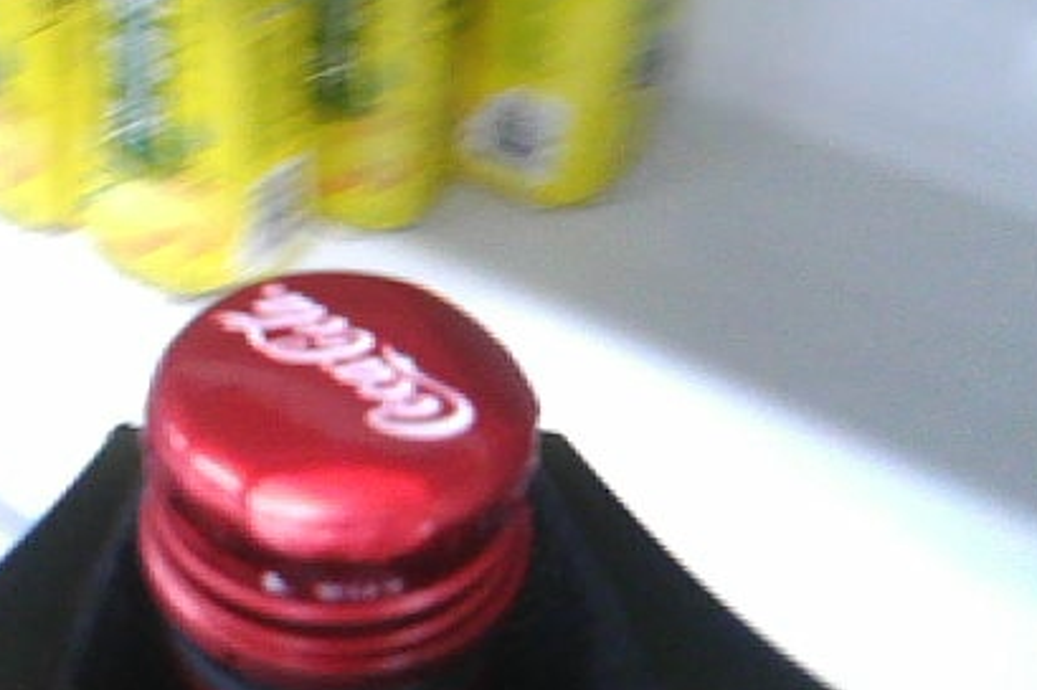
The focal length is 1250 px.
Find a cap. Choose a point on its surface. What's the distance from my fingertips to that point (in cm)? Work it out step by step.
Where the fingertips would meet: at (344, 518), depth ~ 12.0 cm
Cap: at (338, 424), depth ~ 8.3 cm
Ahead = object depth - fingertip depth = 8.3 - 12.0 = -3.7 cm
Right of the fingertips ~ 0.0 cm
Down from the fingertips ~ -1.5 cm
Total distance = sqrt(ahead**2 + right**2 + down**2) = sqrt((-3.7)**2 + 0.0**2 + (-1.5)**2) = 4.0 cm
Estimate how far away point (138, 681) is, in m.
0.075
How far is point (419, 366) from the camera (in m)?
0.091
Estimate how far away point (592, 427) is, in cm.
36.3
